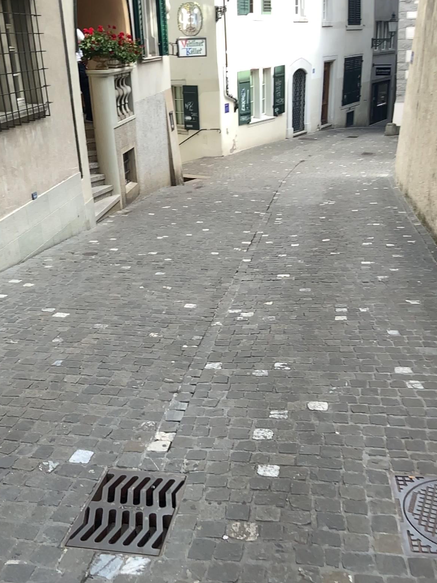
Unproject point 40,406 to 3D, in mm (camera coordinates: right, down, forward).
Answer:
(-961, 621, 3207)

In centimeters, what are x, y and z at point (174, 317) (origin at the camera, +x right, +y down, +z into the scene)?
(-34, 20, 457)

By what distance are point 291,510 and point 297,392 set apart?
1.02m

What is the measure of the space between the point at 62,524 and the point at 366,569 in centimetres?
115

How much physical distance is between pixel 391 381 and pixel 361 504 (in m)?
1.17

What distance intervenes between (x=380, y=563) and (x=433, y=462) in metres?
0.71

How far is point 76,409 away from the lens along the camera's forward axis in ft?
10.5

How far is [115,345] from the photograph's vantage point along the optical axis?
13.3 ft

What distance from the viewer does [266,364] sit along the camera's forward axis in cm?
372

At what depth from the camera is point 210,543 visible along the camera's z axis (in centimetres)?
221

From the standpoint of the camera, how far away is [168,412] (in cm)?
317

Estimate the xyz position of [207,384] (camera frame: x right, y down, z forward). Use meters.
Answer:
(-0.06, 0.54, 3.48)

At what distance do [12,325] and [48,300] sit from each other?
23.0 inches

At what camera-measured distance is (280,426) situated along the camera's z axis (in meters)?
2.99

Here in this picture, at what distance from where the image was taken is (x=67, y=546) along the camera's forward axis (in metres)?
2.20

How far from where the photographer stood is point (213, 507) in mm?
2415

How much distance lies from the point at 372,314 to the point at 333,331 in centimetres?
46

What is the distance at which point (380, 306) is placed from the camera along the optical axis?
466 centimetres
